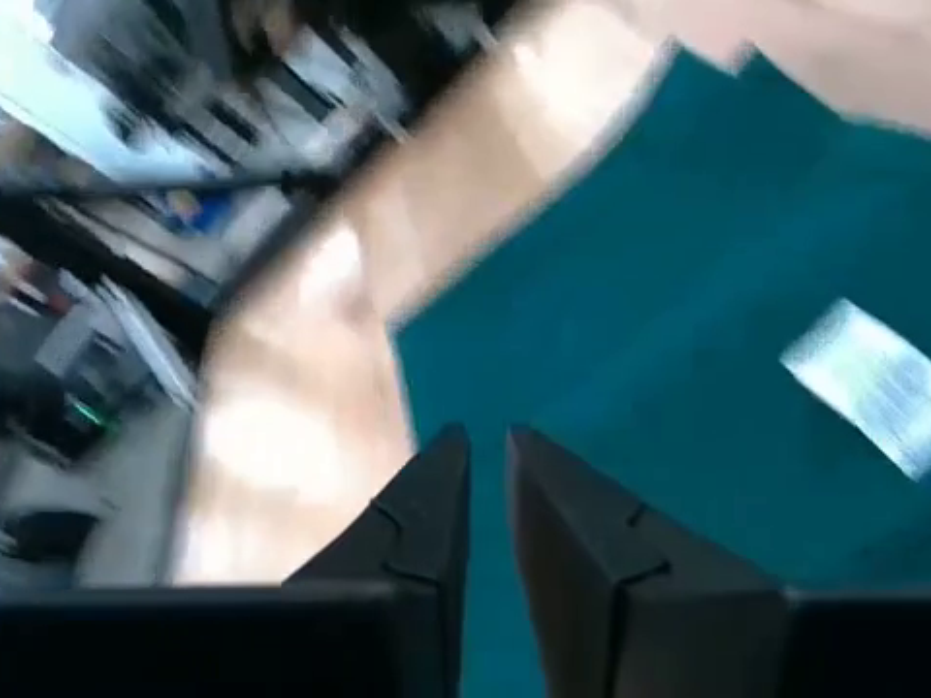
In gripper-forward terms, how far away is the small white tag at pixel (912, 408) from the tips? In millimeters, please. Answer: 58 millimeters
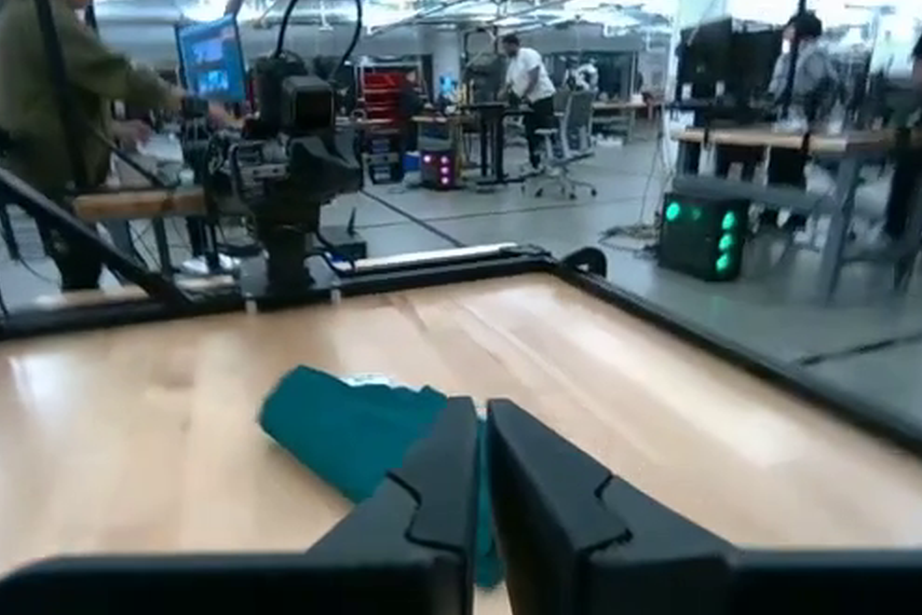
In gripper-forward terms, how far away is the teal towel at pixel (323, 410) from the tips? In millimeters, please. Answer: 329 millimeters
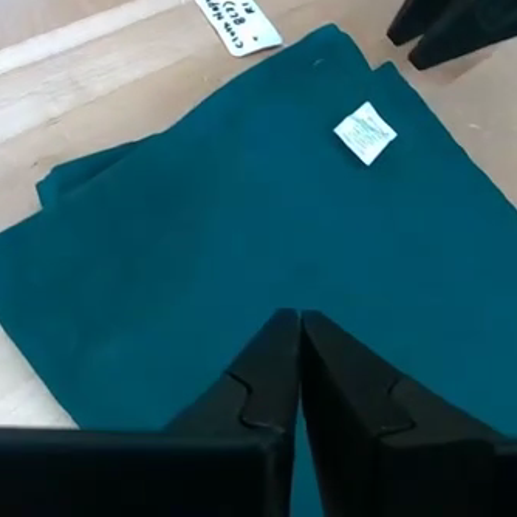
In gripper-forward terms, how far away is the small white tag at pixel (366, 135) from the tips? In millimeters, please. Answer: 189 millimeters
